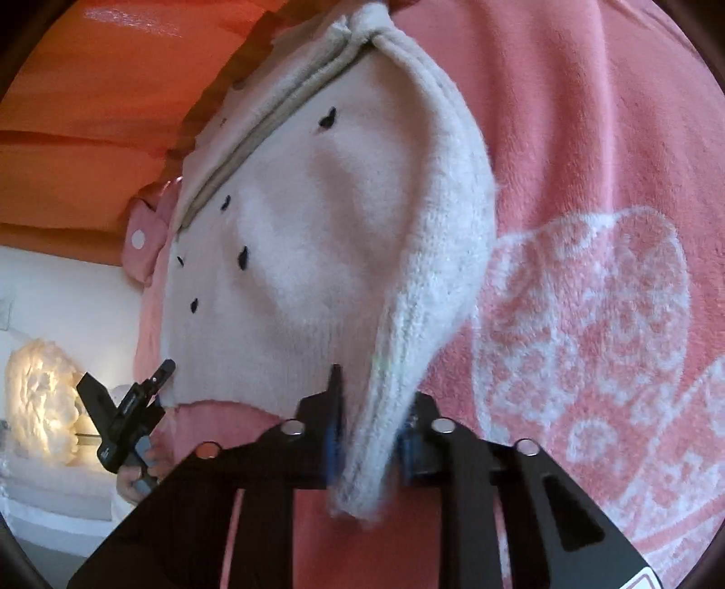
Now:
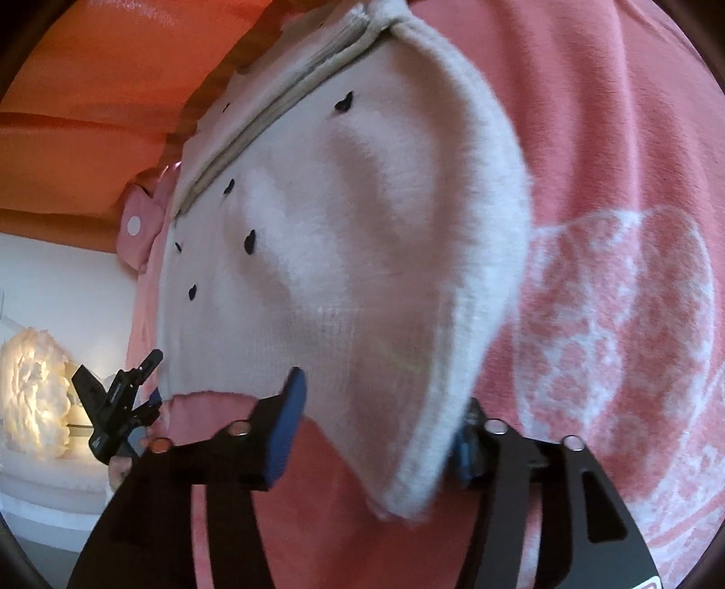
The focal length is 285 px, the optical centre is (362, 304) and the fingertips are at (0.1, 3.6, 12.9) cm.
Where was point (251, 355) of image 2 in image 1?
[247, 365]
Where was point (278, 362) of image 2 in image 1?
[270, 372]
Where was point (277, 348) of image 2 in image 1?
[269, 358]
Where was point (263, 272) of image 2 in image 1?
[253, 285]
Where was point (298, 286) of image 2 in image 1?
[284, 298]
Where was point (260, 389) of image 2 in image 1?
[256, 398]
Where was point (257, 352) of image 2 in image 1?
[252, 362]
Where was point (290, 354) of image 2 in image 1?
[280, 363]
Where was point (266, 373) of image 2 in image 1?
[261, 382]
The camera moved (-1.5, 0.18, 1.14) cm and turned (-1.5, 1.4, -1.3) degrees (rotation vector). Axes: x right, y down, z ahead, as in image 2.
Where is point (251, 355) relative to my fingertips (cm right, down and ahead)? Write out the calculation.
In image 1: (247, 365)
Lens distortion: too large to triangulate
Depth ≈ 18.8 cm
Right of the camera ≈ -7.8 cm
Down from the camera ≈ 3.6 cm
From the fingertips = (right, down, depth) - fingertips = (-7.8, 3.6, 18.8) - (0.1, 3.6, 12.9) = (-7.9, 0.0, 5.9) cm
Between the fingers? no
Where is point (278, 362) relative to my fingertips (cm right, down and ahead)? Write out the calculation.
In image 1: (270, 372)
Lens distortion: too large to triangulate
Depth ≈ 16.9 cm
Right of the camera ≈ -5.2 cm
Down from the camera ≈ 3.6 cm
From the fingertips = (right, down, depth) - fingertips = (-5.2, 3.6, 16.9) - (0.1, 3.6, 12.9) = (-5.3, 0.0, 4.0) cm
Between the fingers? no
